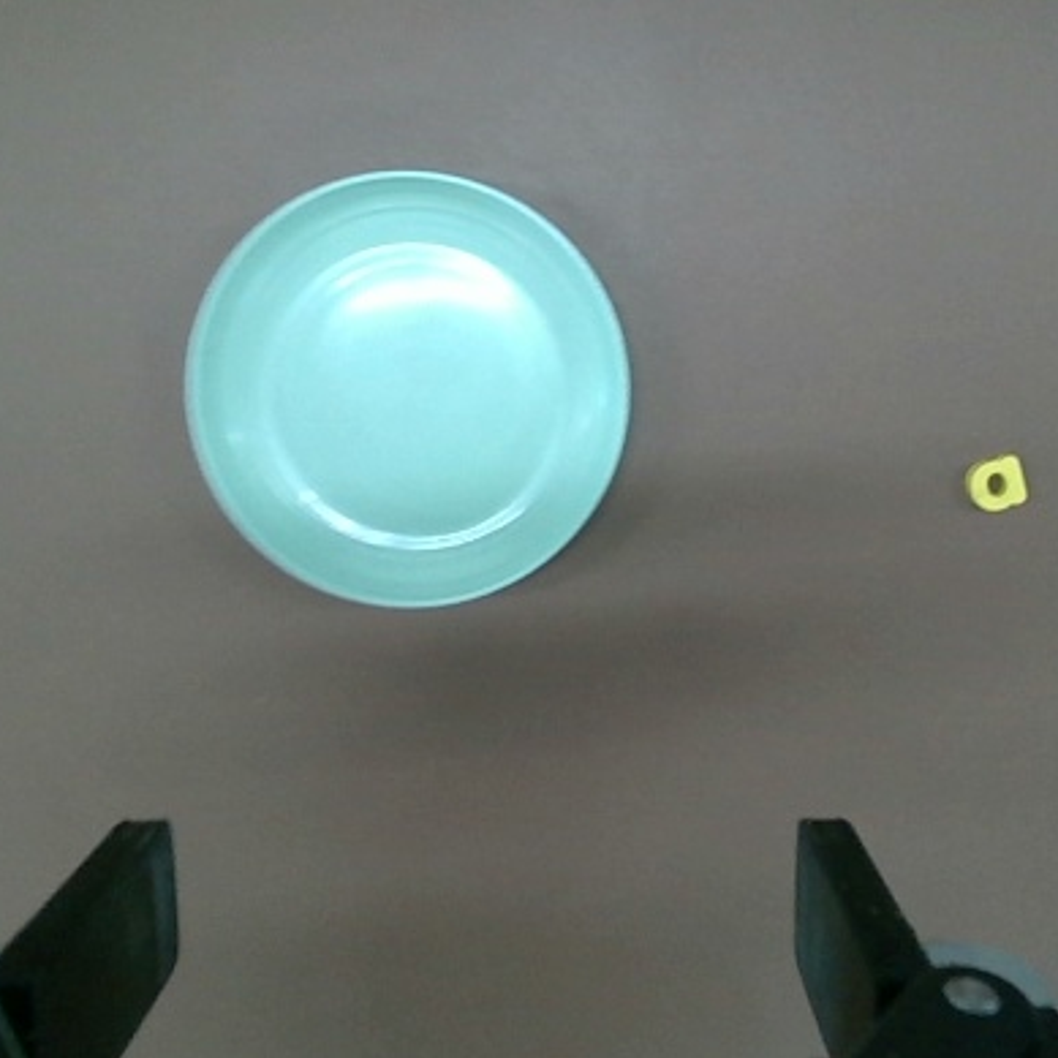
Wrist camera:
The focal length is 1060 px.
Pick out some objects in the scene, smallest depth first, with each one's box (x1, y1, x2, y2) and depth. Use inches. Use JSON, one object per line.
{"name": "mint green plate", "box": [185, 171, 628, 607], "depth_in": 19.5}
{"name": "yellow plastic letter", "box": [966, 454, 1028, 511], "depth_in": 20.1}

